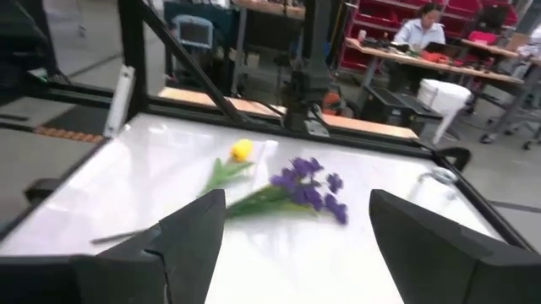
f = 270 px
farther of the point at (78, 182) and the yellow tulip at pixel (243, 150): the yellow tulip at pixel (243, 150)
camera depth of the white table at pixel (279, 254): 14 inches
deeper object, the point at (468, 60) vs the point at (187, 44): the point at (468, 60)
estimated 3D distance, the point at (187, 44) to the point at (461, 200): 95 inches
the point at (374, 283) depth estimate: 14 inches
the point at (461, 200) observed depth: 22 inches
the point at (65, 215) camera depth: 14 inches
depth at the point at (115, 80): 110 inches
